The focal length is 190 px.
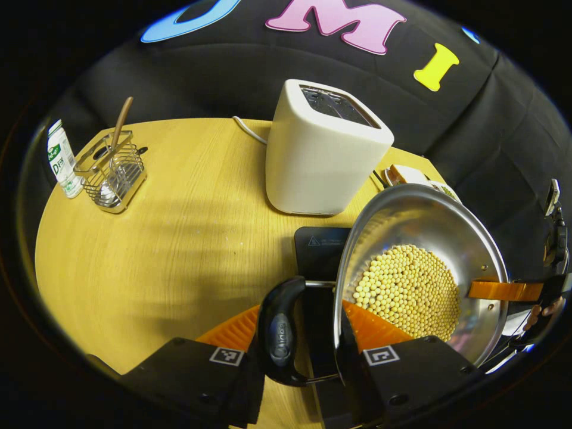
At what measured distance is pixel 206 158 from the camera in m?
0.332

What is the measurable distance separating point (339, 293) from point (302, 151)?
0.149m

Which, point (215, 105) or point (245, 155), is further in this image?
point (215, 105)

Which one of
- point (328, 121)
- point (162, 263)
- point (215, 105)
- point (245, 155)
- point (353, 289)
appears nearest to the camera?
point (328, 121)

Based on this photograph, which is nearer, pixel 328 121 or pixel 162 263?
pixel 328 121

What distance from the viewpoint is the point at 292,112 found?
158 mm

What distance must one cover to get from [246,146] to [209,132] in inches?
4.38

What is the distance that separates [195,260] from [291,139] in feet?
0.641

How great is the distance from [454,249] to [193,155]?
1.617 ft

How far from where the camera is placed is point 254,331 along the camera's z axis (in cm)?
8.9

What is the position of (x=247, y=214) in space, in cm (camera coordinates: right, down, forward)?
(-5.7, -0.1, 28.0)

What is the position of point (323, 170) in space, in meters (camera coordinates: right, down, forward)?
(0.040, -0.055, 0.204)

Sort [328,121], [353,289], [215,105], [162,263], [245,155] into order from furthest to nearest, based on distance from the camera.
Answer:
[215,105] → [245,155] → [162,263] → [353,289] → [328,121]

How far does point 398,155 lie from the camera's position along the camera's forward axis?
1.587ft

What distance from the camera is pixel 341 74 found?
41.1 centimetres

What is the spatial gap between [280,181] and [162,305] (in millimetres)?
230

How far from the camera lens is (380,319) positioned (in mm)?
94

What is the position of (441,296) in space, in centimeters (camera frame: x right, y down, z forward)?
(21.0, 12.9, 17.6)

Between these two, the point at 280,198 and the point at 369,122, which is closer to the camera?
the point at 369,122

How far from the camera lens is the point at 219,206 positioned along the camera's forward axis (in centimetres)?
27.7

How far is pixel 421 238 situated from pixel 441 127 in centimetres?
78.4

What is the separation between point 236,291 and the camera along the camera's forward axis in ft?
0.685

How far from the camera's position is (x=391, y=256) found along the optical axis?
0.204 meters
